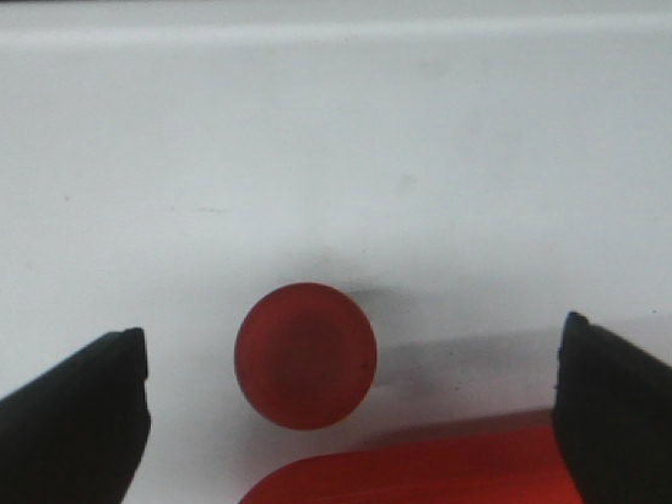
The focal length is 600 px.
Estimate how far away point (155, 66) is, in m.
0.251
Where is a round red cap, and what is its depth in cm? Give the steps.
Pixel: (305, 357)
Opposite edges: (305, 282), (305, 431)
Size in the image = 431 − 282 = 149 px
True size ≈ 3.9 cm
Depth = focal length × true size / size in the image = 600 × 3.9 / 149 = 15.7 cm
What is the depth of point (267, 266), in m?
0.240
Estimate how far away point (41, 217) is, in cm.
23.5
